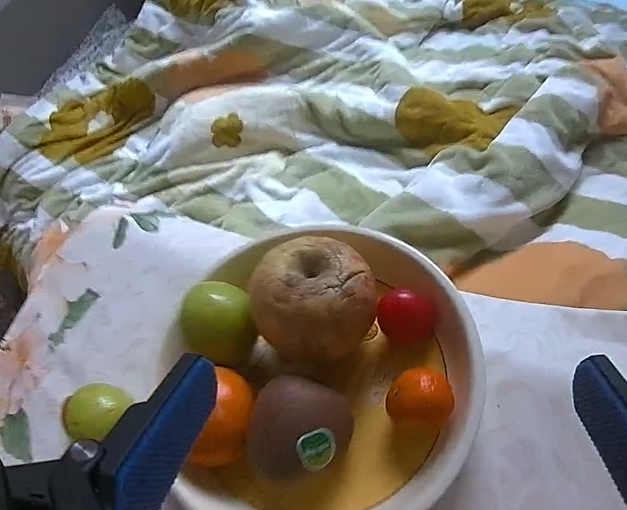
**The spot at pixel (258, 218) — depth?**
Roughly 59.6 centimetres

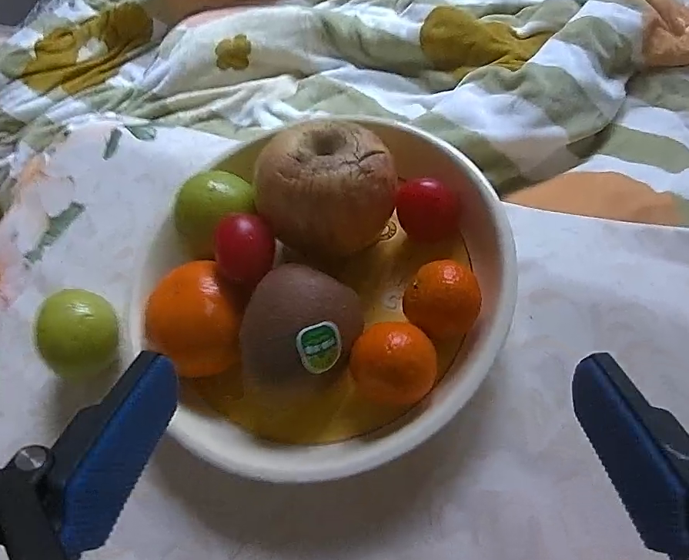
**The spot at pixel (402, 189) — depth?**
Roughly 23.2 centimetres

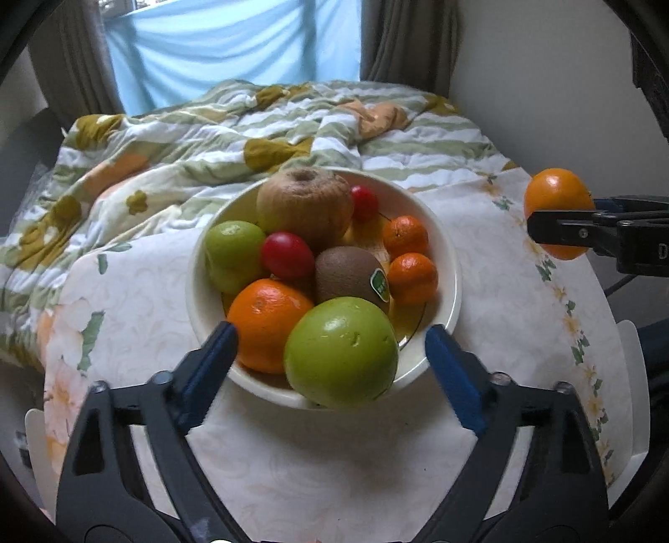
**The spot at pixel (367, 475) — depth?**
Roughly 12.0 centimetres

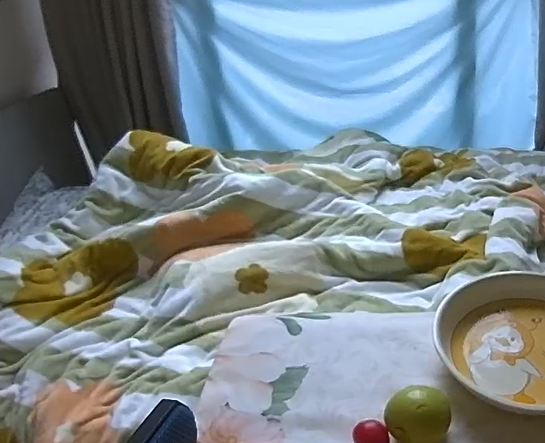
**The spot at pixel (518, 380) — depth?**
Roughly 35.8 centimetres

